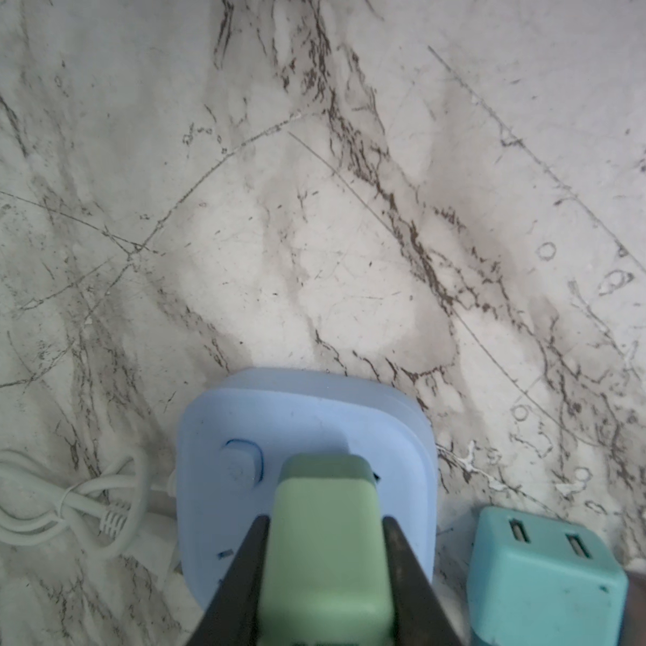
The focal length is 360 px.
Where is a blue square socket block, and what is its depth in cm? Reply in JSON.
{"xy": [545, 573], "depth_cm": 11.3}
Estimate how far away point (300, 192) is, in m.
0.14
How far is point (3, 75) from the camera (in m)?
0.17
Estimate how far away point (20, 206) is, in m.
0.18
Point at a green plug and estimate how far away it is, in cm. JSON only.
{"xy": [326, 593], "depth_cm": 6.6}
